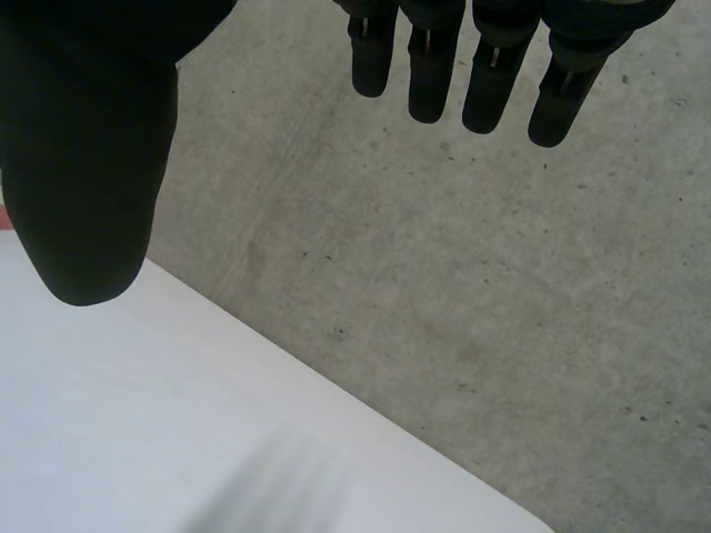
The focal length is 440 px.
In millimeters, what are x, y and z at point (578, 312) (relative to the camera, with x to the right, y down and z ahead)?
(324, 71, 622)

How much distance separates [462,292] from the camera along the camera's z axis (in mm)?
653

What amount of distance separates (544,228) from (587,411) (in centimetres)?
27.2

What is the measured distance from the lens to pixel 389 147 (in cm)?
66.2

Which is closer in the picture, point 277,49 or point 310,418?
point 310,418

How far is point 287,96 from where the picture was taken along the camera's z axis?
0.690 metres

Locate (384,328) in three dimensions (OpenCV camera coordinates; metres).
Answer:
(0.052, 0.101, 0.681)

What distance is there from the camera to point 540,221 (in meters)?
0.625

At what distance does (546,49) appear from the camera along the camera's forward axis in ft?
1.997

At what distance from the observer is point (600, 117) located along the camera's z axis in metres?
0.601

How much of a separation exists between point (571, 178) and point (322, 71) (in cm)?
40.1

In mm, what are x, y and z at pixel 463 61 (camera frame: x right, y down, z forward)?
(163, -293, 633)

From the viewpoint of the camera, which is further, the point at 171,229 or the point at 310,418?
the point at 171,229

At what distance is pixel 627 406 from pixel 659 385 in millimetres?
52

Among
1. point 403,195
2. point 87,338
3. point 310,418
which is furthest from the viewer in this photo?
point 403,195

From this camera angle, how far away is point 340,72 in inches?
26.40

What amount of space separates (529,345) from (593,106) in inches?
13.77

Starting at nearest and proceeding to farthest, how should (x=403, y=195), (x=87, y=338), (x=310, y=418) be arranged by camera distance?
(x=87, y=338)
(x=310, y=418)
(x=403, y=195)

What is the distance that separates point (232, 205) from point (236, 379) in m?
0.300

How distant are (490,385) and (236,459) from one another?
15.64 inches

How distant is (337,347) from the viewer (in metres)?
0.698

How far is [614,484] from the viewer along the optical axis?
24.65 inches
